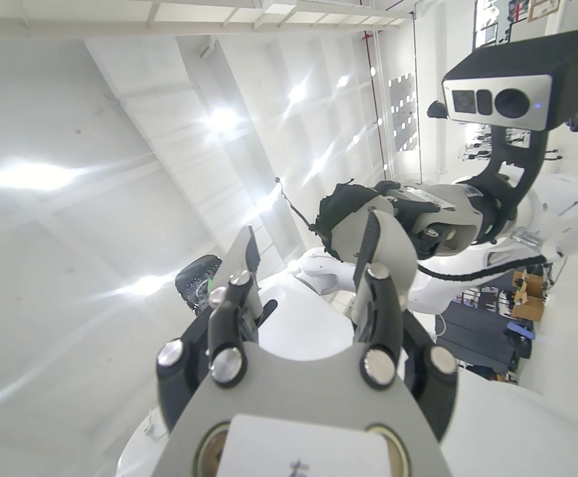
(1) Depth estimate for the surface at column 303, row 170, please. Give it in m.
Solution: about 4.22 metres
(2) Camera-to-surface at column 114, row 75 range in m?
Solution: about 1.91 metres
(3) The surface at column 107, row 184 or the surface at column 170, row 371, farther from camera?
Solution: the surface at column 107, row 184
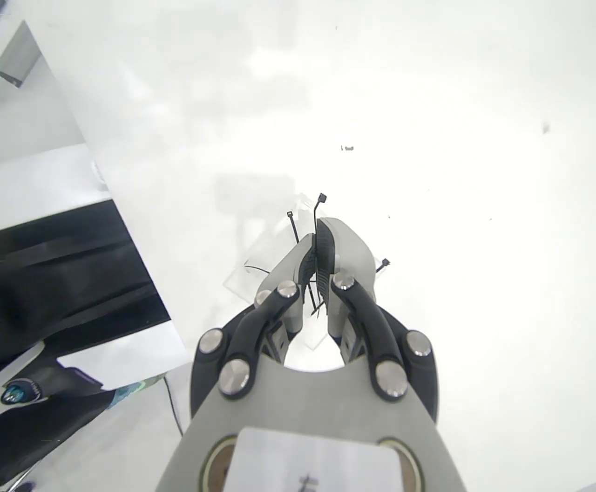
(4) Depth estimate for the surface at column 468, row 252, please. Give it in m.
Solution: about 0.22 metres
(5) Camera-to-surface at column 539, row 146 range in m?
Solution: about 0.22 metres
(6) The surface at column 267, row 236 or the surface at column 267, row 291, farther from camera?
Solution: the surface at column 267, row 236
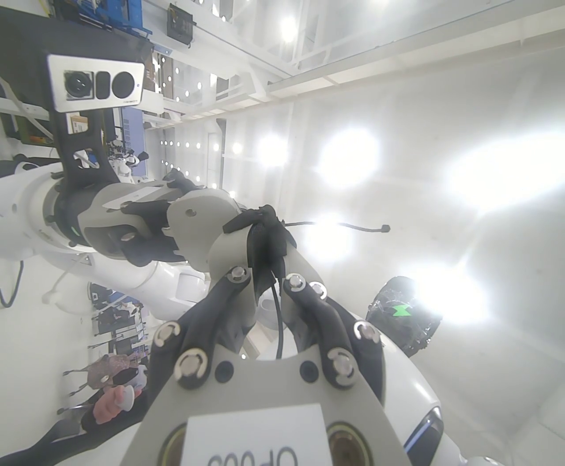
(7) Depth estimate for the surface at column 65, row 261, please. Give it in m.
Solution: about 0.23 metres
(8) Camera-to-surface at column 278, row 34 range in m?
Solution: about 4.55 metres
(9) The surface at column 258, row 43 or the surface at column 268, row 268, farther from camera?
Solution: the surface at column 258, row 43
